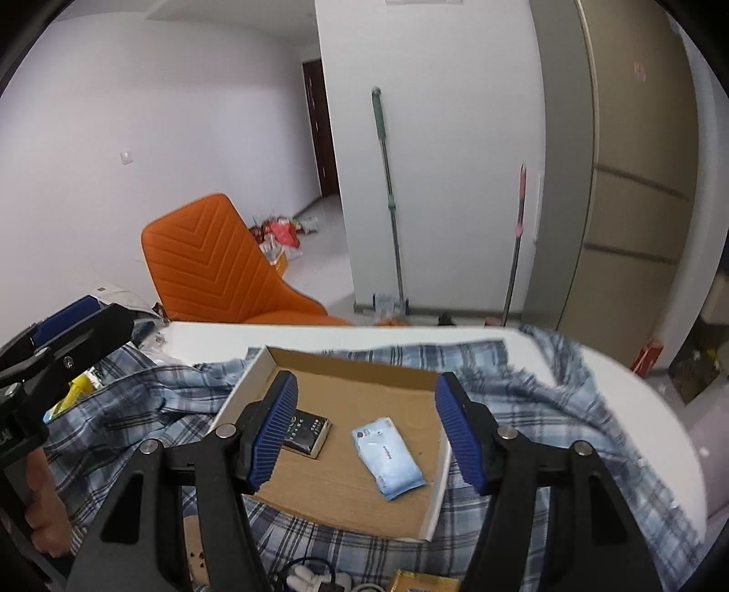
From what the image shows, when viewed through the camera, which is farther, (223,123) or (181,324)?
(223,123)

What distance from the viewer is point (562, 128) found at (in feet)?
2.151

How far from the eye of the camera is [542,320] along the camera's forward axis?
1.050 metres

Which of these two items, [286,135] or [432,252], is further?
[286,135]

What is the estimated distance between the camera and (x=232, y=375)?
359mm

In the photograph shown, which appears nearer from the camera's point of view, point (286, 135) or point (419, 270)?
point (419, 270)

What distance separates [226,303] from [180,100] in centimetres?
182.4

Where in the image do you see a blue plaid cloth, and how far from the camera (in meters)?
(524, 387), 0.271 meters

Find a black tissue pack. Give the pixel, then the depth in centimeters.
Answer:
(306, 434), 26.9 centimeters

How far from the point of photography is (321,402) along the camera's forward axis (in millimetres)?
323

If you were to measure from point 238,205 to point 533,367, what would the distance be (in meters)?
2.603

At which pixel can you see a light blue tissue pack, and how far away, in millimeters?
(387, 458), 232 millimeters

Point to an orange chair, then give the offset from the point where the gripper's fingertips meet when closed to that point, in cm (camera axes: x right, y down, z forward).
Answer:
[219,269], offset (-48.0, -15.3, 71.2)

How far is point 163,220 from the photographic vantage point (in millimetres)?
677

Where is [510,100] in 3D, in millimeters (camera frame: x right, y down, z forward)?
(611, -844, 810)

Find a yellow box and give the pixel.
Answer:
(424, 583)

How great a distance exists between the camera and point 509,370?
1.077 ft

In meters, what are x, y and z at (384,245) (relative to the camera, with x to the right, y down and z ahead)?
(0.106, -0.294, 1.382)

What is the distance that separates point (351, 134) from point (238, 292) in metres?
0.828

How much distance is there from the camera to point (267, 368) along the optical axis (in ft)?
1.158

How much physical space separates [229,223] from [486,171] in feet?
3.446

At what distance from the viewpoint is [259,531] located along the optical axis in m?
0.195

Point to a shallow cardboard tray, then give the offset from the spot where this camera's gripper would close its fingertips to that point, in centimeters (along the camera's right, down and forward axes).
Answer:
[401,378], offset (4.4, 5.0, 18.8)
